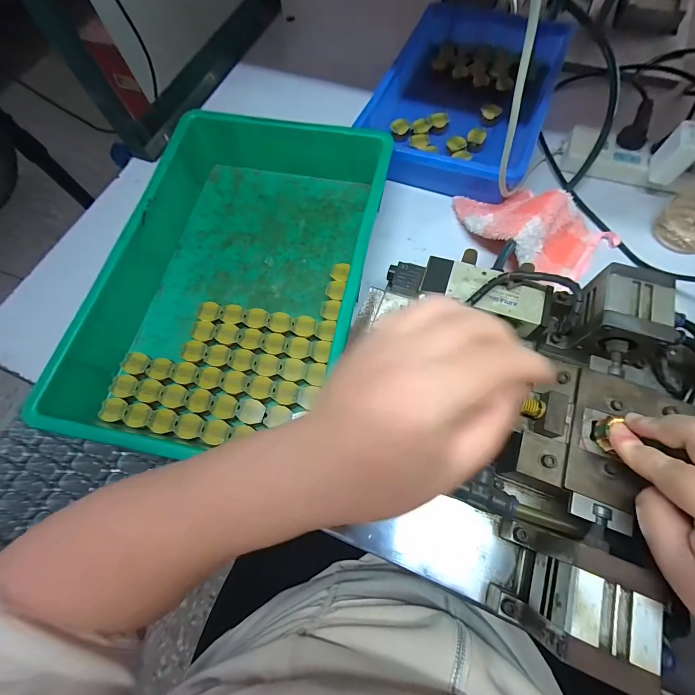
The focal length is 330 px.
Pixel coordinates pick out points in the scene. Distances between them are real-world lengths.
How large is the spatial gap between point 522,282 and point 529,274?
0.017m

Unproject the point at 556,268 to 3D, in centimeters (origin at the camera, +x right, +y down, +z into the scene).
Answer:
(26.5, -10.0, 41.6)

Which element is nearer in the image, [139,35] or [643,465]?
[643,465]

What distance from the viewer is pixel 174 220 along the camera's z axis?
0.447 m

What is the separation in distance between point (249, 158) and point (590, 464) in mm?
557

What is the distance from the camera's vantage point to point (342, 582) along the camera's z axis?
1.036 ft

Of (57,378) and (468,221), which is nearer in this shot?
(57,378)

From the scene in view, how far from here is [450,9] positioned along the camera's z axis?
624 mm

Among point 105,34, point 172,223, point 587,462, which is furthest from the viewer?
point 105,34

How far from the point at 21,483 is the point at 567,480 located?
2.489 feet

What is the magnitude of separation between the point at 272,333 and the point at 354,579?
275mm

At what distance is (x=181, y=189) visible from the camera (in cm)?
46.0

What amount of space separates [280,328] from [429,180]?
300 mm

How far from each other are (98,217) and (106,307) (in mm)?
305

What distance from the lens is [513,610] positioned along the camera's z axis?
0.789ft

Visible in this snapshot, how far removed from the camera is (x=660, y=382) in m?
0.320

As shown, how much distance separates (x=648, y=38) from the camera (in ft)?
1.895

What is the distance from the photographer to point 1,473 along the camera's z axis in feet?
1.760

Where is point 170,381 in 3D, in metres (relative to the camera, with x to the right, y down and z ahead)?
(-0.203, 0.039, 0.378)

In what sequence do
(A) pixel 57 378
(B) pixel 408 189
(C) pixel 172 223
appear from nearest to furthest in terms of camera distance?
(A) pixel 57 378, (C) pixel 172 223, (B) pixel 408 189

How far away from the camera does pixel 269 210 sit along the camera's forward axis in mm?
494

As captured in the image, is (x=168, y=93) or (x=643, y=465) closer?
(x=643, y=465)

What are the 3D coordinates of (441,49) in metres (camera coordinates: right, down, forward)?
(0.168, -0.534, 0.589)
